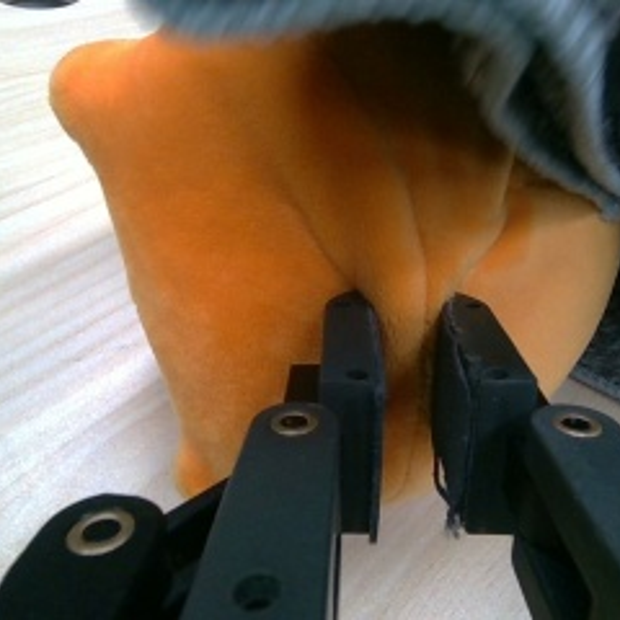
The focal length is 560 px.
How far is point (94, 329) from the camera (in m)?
0.176
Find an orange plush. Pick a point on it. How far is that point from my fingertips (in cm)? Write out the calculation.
Where the fingertips would meet: at (401, 347), depth ≈ 11.4 cm
Orange plush: at (311, 176), depth ≈ 10.9 cm
Ahead = object depth − fingertip depth = 10.9 − 11.4 = -0.5 cm
Right of the fingertips ≈ -1.8 cm
Down from the fingertips ≈ -3.3 cm
Straight-line distance = √(ahead² + right² + down²) = √((-0.5)² + (-1.8)² + (-3.3)²) = 3.8 cm
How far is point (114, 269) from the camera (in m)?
0.192
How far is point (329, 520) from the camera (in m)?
0.056
